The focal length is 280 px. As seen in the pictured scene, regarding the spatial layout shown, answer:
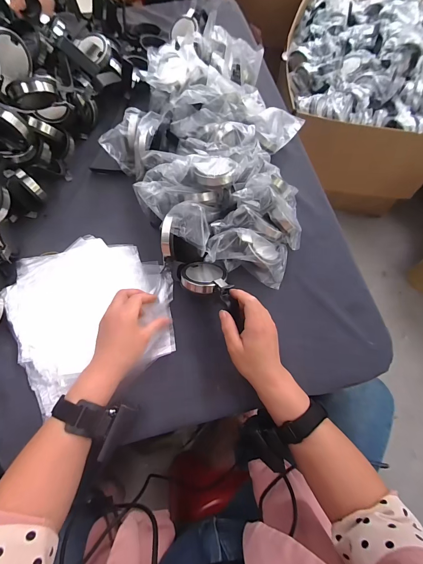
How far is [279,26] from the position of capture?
85.5cm

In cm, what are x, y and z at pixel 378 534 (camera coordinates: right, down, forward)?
(17.1, 26.0, 28.8)

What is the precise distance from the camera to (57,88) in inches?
17.87

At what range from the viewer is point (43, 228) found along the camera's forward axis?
49.0 cm

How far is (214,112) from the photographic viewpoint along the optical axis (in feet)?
1.535

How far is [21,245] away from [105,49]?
39.7cm

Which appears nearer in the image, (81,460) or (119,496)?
(81,460)

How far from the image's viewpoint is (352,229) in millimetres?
1086

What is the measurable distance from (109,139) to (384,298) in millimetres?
902

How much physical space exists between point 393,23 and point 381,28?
3.0 cm

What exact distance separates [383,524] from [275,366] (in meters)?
0.188

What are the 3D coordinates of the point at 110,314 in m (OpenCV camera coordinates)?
(-0.136, 0.043, 0.377)

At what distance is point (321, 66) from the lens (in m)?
0.731

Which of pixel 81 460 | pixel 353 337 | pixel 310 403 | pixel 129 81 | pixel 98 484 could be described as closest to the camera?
pixel 81 460

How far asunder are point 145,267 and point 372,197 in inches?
36.11

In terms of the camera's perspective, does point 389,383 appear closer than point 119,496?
No

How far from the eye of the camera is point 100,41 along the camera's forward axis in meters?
0.527

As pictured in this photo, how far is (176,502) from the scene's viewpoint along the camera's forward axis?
61.1 centimetres

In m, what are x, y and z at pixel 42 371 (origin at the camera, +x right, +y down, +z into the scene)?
(-0.237, 0.126, 0.393)

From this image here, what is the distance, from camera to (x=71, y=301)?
428 millimetres

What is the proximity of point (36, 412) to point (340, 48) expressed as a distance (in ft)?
3.590

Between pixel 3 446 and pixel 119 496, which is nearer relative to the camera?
pixel 3 446

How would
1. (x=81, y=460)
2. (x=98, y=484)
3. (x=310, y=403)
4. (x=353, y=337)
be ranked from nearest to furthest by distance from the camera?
(x=81, y=460), (x=310, y=403), (x=353, y=337), (x=98, y=484)
